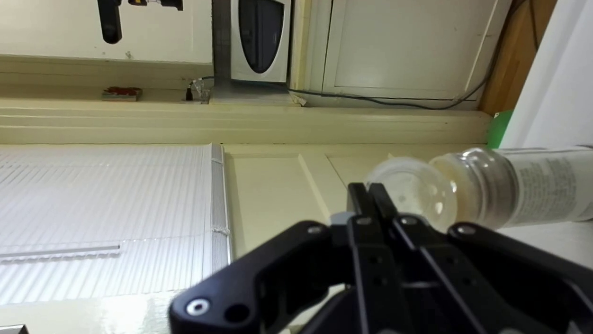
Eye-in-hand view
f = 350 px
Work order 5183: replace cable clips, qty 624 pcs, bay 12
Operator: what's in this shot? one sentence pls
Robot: A sideways view of a room with cream woodwork and white window blinds, with a black gripper in front of a clear labelled container and a round whitish lid.
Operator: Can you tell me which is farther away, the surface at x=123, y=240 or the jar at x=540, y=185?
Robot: The surface at x=123, y=240.
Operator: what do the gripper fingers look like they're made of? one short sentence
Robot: They look like black plastic.
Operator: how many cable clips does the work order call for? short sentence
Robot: It calls for 624 pcs.
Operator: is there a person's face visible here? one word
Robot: No
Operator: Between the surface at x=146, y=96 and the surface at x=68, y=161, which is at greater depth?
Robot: The surface at x=146, y=96.
